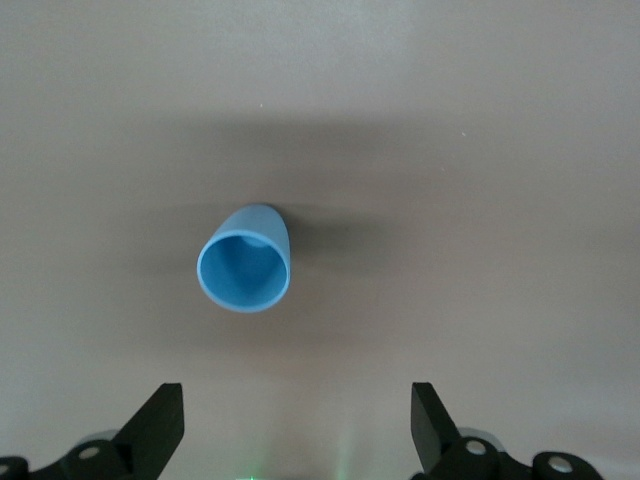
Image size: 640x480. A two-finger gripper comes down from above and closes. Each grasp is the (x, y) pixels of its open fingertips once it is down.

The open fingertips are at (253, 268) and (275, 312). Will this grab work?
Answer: Yes

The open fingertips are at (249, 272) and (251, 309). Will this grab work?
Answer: Yes

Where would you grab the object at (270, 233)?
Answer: [[199, 247], [294, 274]]

